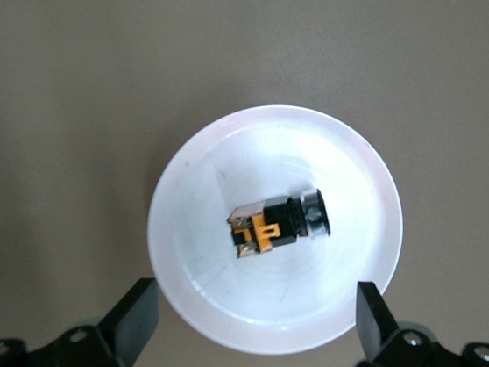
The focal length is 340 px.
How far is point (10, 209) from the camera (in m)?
0.251
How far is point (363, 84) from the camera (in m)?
0.264
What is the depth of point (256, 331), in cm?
26.3
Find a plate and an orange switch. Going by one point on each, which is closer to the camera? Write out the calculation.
Plate: at (351, 183), depth ≈ 26.1 cm
Orange switch: at (278, 226), depth ≈ 22.7 cm
Compare the depths: 22.7 < 26.1
Closer to the camera: orange switch
